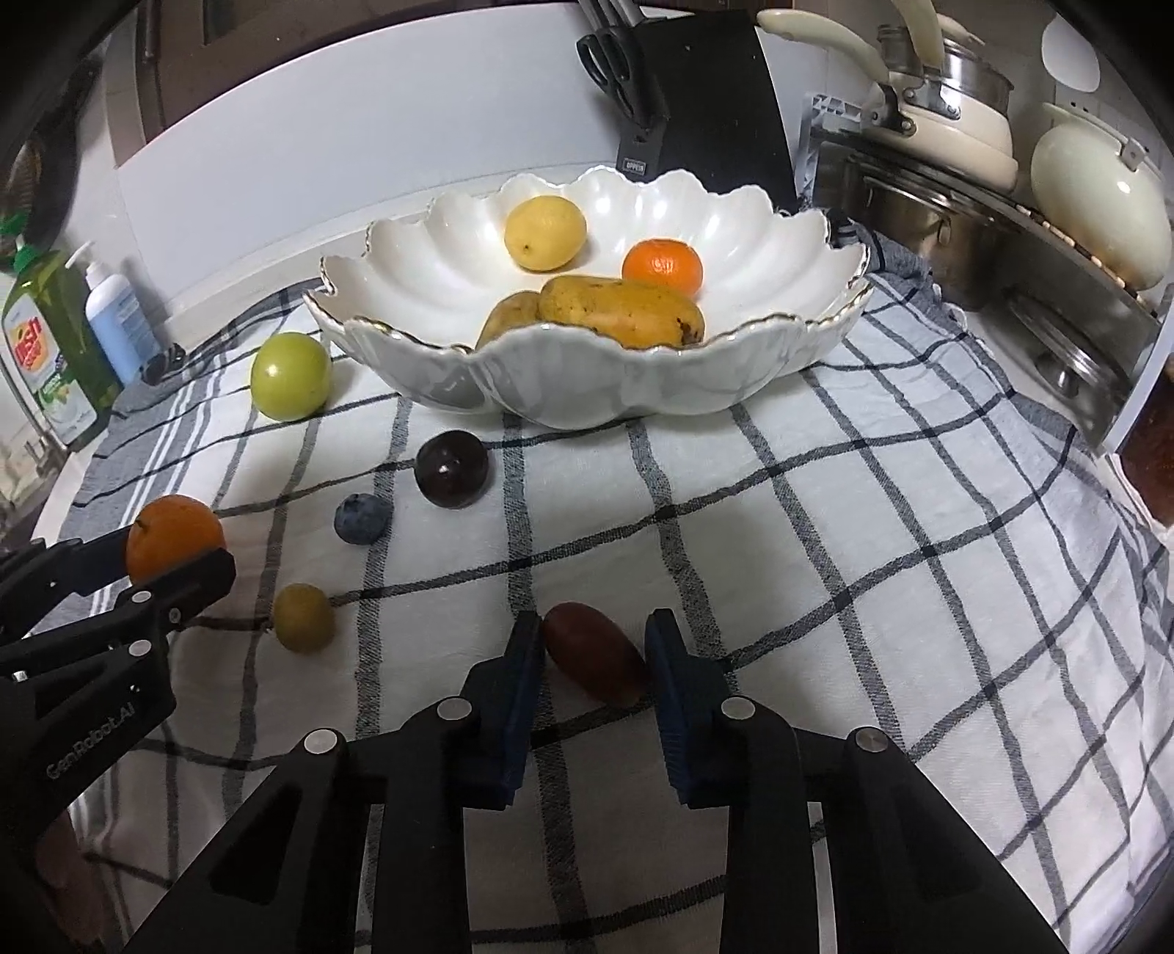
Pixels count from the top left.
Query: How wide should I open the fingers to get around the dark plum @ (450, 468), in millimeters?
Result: Something like 30 mm.
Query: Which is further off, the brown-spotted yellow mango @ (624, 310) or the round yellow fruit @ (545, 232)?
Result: the round yellow fruit
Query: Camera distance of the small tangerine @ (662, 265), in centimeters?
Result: I'd say 22.2 cm.
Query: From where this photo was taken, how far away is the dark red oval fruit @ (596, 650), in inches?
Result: 4.5 in, roughly.
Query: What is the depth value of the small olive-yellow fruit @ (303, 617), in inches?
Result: About 4.8 in from the camera.
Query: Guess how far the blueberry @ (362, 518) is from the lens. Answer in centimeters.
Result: Roughly 15.1 cm from the viewpoint.
